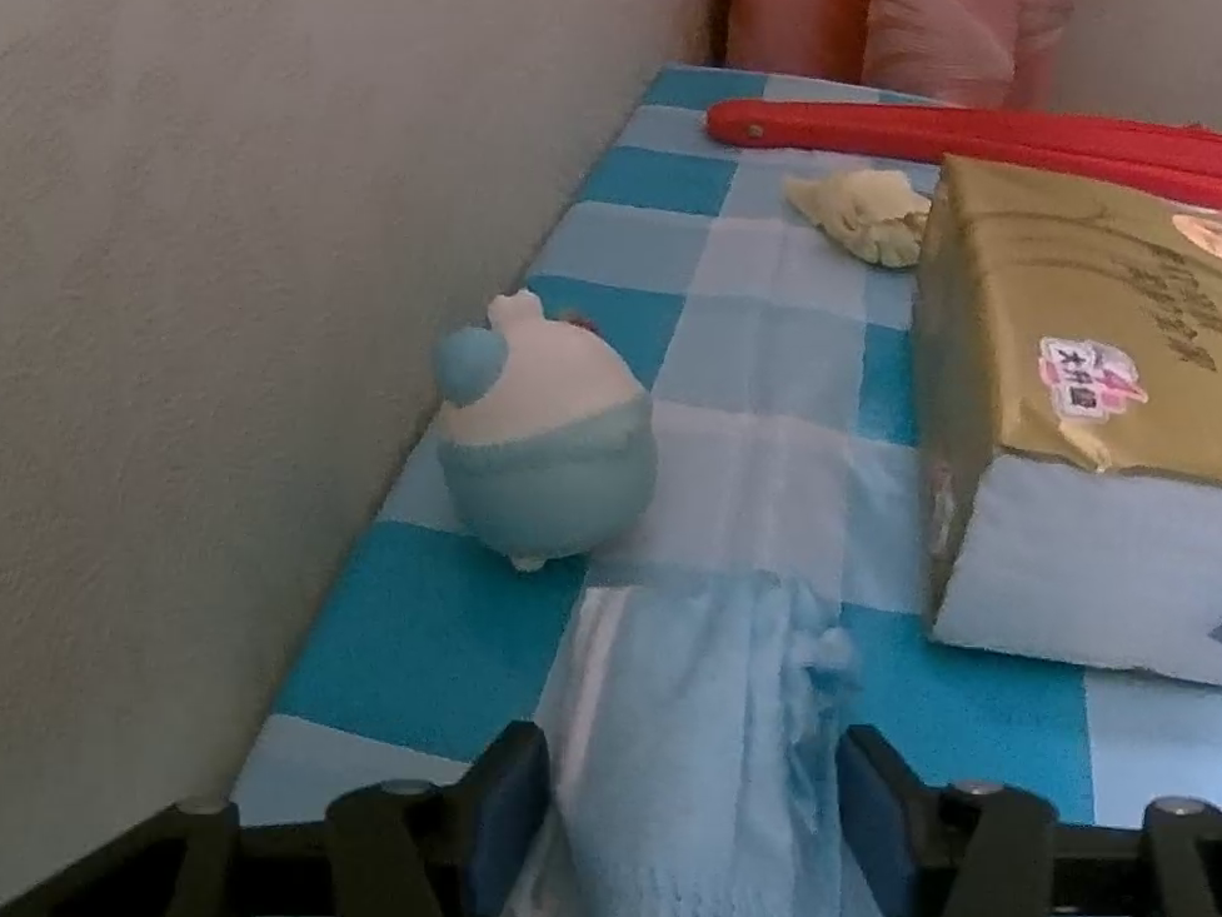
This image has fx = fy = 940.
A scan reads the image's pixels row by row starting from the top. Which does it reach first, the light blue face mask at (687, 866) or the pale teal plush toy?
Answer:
the pale teal plush toy
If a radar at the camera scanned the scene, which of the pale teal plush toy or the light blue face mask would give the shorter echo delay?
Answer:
the light blue face mask
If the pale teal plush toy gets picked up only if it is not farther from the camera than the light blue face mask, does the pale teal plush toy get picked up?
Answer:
no
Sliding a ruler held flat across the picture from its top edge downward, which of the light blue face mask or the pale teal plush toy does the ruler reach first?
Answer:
the pale teal plush toy
